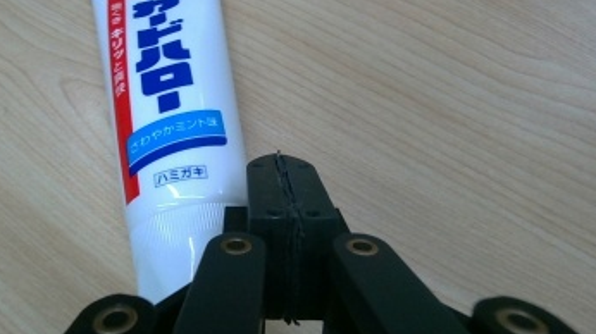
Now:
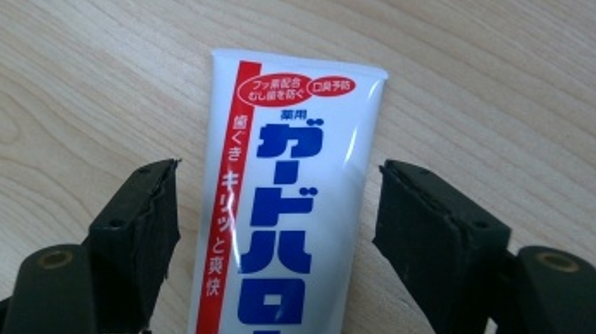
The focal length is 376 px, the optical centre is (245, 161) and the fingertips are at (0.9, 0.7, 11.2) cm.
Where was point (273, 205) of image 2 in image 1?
[153, 35]
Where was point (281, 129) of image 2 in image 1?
[148, 3]
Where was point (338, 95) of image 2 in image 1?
out of view
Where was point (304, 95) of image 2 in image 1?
out of view
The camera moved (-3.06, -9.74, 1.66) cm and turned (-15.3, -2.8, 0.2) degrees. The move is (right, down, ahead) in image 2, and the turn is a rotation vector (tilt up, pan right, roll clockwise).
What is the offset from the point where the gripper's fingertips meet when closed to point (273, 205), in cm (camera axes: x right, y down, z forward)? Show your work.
Same point in image 1: (153, 35)
Lens distortion: small
Without the rotation = (153, 35) rotated by (15.3, 2.8, -0.2) degrees = (160, -88)
Parallax in y = -88 − 205 = -293 px
Pixels from centre = -88 − 161 = -249 px
Depth = (focal length × move down − pixels from centre × move ahead) / parallax = (376 × (-9.74) − (-249) × 1.66) / (-293) = (-3662.24 − (-413.34)) / (-293) = -3248.9 / (-293) = 11.1 cm
Right of the camera = (x − centre x) × depth / focal length = (273 − 245) × 11.1 / 376 = 0.8 cm
Down from the camera = (y − centre y) × depth / focal length = (205 − 161) × 11.1 / 376 = 1.3 cm
Offset = (right, down, depth) − fingertips = (0.8, 1.3, 11.1) − (0.9, 0.7, 11.2) = (-0.1, 0.6, -0.1) cm
Between the fingers? yes
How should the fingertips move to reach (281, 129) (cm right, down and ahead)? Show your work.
Same point in image 1: (148, 3)
Lens distortion: small
Without the rotation = (148, 3) rotated by (15.3, 2.8, -0.2) degrees = (152, -130)
Parallax in y = -130 − 129 = -259 px
Pixels from centre = -130 − 161 = -291 px
Depth = (focal length × move down − pixels from centre × move ahead) / parallax = (376 × (-9.74) − (-291) × 1.66) / (-259) = (-3662.24 − (-483.06)) / (-259) = -3179.18 / (-259) = 12.3 cm
Right of the camera = (x − centre x) × depth / focal length = (281 − 245) × 12.3 / 376 = 1.2 cm
Down from the camera = (y − centre y) × depth / focal length = (129 − 161) × 12.3 / 376 = -1.0 cm
Offset = (right, down, depth) − fingertips = (1.2, -1.0, 12.3) − (0.9, 0.7, 11.2) = (0.3, -1.7, 1.1) cm
Between the fingers? no
